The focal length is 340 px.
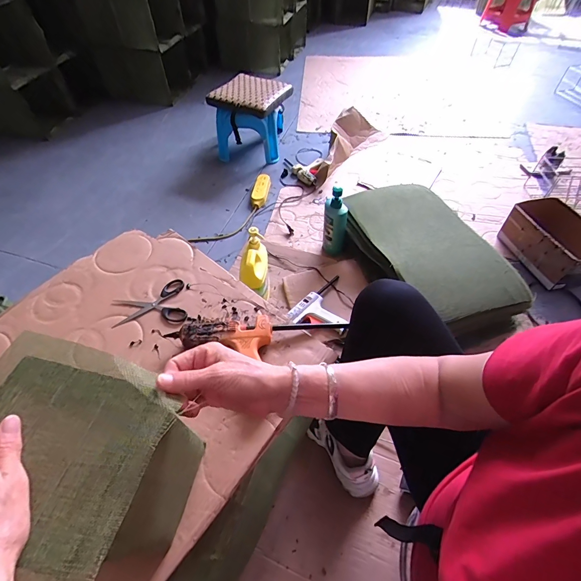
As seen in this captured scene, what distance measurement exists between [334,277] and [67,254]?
0.963 m

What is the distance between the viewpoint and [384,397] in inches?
15.00

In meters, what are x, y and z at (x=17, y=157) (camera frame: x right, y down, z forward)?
(-1.303, -0.633, 1.610)

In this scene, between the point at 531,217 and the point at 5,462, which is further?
the point at 531,217

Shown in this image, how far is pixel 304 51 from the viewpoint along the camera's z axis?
232.4 centimetres

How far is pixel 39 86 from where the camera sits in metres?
1.608

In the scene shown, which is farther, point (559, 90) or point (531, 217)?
point (559, 90)

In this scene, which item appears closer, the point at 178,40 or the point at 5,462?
the point at 5,462

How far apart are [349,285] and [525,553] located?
864mm

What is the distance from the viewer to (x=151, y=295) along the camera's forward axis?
676mm

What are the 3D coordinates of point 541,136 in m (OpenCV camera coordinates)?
(1.234, -0.756, 1.660)

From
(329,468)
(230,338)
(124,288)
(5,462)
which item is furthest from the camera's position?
(329,468)

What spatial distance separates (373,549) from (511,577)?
21.98 inches

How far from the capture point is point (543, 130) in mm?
1690

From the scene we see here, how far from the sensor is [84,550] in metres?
0.245

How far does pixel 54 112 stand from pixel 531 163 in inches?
91.16

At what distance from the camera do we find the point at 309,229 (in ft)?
4.222

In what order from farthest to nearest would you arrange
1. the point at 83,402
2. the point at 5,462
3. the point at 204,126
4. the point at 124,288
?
1. the point at 204,126
2. the point at 124,288
3. the point at 83,402
4. the point at 5,462

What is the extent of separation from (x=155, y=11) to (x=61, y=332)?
1709mm

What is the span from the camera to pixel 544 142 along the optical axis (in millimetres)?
1611

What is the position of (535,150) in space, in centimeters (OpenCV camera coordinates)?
(113.7, -65.0, 156.5)

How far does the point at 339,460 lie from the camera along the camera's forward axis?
73.2 cm

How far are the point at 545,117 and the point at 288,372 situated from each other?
7.099ft
